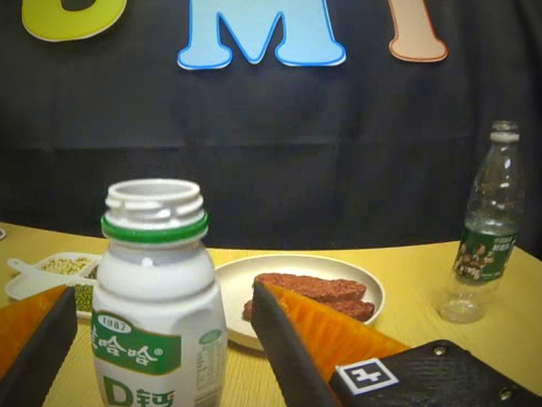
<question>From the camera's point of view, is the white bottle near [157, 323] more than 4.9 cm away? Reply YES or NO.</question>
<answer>YES</answer>
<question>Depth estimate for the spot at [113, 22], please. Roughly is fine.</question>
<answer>56 cm</answer>
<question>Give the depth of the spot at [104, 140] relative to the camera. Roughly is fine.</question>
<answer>62 cm</answer>
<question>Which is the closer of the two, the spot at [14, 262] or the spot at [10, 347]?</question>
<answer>The spot at [10, 347]</answer>
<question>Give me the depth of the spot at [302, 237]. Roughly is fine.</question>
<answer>71 cm</answer>
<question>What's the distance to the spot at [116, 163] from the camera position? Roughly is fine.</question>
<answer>63 cm</answer>
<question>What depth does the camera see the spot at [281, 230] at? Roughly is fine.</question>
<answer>70 cm</answer>
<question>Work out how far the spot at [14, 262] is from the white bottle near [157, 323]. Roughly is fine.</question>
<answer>38 cm</answer>
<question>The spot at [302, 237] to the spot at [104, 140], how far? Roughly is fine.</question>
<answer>44 cm</answer>
